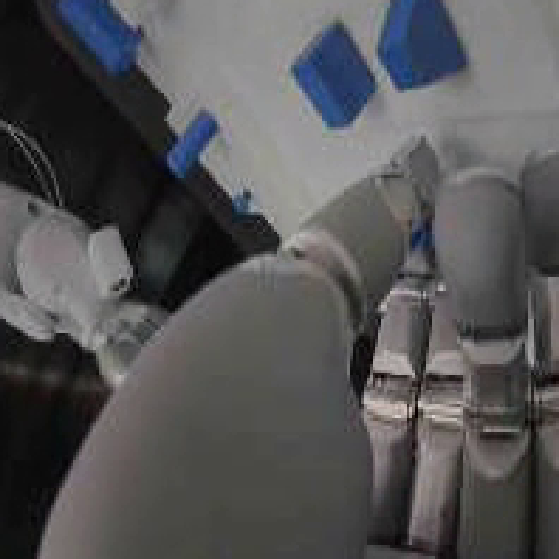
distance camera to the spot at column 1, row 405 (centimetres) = 115
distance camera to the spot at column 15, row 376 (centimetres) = 113
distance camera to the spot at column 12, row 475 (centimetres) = 122
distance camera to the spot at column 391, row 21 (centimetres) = 8
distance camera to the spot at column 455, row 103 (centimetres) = 9
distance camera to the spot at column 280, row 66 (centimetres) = 16
